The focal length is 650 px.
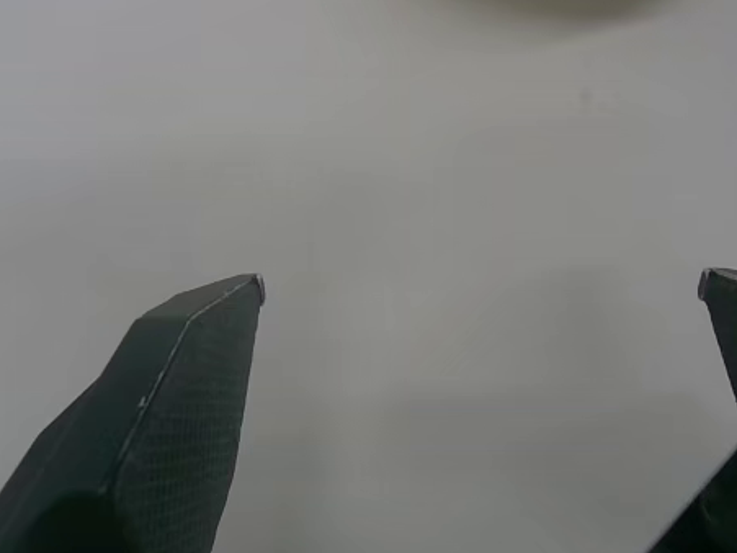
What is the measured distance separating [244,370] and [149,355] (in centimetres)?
2.4

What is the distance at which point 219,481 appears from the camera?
80 mm

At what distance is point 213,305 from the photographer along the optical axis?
0.082 metres

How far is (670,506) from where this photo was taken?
0.106 metres

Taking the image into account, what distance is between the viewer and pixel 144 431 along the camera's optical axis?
0.208ft

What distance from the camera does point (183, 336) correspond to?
73 mm

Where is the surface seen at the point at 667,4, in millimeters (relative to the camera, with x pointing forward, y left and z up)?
(175, -85, 78)

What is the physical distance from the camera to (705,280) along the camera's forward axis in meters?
0.099

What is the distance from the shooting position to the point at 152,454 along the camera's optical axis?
6.5 cm

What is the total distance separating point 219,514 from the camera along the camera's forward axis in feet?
0.261

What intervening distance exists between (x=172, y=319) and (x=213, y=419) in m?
0.013

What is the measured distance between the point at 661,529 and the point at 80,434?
0.092m

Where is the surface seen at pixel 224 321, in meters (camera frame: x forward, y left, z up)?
(0.086, 0.019, -0.006)

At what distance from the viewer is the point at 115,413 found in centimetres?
6.4

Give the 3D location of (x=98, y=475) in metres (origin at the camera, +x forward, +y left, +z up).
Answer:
(0.059, 0.024, -0.018)

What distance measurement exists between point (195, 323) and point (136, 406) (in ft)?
0.047
